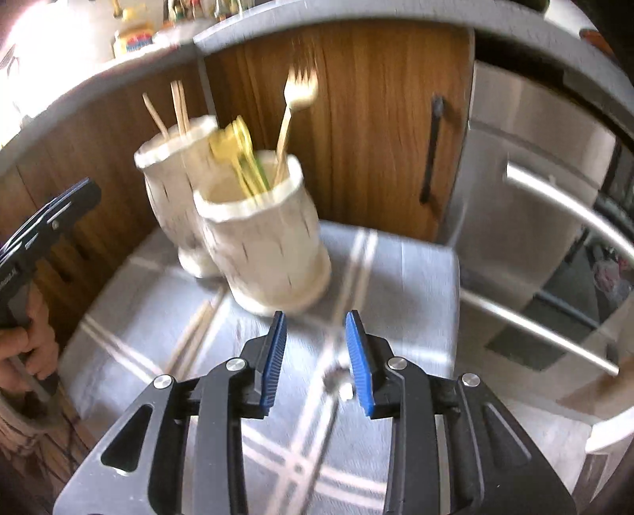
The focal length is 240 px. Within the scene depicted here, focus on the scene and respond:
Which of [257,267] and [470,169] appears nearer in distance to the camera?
[257,267]

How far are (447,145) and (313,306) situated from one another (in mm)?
243

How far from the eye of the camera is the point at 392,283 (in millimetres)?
232

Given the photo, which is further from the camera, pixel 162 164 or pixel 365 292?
pixel 365 292

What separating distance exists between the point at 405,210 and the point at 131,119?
49.6 cm

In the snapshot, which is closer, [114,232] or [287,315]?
[287,315]

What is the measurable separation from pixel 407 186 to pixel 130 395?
423mm

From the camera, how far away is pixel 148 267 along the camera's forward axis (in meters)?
0.279

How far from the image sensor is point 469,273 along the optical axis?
1.121 feet

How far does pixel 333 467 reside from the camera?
0.127 metres

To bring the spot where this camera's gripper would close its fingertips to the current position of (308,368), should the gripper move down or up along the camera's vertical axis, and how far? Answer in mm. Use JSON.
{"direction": "down", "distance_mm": 52}

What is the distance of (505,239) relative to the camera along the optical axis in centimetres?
26.3

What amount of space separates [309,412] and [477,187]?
31.0 cm

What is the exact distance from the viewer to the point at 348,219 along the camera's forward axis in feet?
1.402

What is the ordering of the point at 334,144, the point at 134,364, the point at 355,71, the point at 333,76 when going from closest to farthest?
1. the point at 134,364
2. the point at 355,71
3. the point at 333,76
4. the point at 334,144

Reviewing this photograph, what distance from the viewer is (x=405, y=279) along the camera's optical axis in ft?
0.766

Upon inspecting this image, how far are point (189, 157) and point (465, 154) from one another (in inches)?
11.53

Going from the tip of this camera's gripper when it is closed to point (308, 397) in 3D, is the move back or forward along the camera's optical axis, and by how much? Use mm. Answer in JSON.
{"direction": "forward", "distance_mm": 39}

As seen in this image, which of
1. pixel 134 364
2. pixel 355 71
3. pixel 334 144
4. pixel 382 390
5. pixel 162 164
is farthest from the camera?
pixel 334 144

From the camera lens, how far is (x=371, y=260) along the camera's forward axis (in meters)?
0.251

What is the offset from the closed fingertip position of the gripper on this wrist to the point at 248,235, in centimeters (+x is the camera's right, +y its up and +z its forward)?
(-4.2, 5.1, 2.0)

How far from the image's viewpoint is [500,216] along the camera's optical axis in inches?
9.82

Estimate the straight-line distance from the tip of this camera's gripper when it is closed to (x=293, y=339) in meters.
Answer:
0.084

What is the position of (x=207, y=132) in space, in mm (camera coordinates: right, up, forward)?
(-84, 101, 161)

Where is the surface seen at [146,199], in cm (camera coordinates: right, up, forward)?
(-32.9, 11.9, 38.6)

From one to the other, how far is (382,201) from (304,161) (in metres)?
0.149

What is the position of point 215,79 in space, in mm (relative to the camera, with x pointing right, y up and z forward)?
(-194, 354, 355)
